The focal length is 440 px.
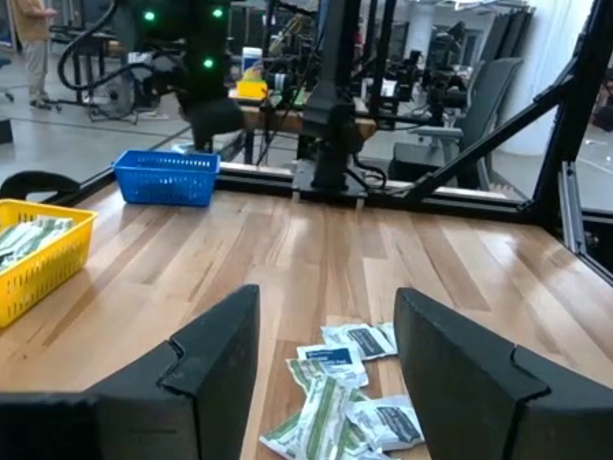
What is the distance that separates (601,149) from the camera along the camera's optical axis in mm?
3639

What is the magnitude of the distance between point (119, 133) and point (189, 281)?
3814 mm

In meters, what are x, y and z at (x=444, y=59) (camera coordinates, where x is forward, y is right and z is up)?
(3.062, 0.936, 1.161)

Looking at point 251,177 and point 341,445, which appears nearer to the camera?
point 341,445

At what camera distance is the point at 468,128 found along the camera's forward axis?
5.771 ft

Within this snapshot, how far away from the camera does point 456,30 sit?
3055 millimetres

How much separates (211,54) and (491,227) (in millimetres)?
503

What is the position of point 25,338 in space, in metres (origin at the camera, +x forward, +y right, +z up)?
(0.357, -0.233, -0.090)

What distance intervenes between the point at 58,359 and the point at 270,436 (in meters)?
0.180

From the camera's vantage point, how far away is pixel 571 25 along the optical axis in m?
3.132

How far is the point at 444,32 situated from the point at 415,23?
214mm

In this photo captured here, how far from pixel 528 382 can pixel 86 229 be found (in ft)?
1.552

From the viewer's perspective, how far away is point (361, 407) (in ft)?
1.051

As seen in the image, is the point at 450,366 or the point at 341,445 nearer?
the point at 450,366

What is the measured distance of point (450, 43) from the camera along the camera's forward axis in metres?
3.052

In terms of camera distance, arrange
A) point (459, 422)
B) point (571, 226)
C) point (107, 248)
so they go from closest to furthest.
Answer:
point (459, 422) < point (107, 248) < point (571, 226)

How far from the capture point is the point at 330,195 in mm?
749

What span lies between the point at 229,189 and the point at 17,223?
0.358 m

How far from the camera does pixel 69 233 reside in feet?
1.400

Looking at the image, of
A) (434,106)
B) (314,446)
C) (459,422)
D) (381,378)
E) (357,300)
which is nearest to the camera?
(459,422)

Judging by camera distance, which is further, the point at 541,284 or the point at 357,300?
the point at 541,284

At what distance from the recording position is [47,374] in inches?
12.66

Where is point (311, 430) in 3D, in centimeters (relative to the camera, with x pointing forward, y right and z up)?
(29.6, 0.3, -13.5)
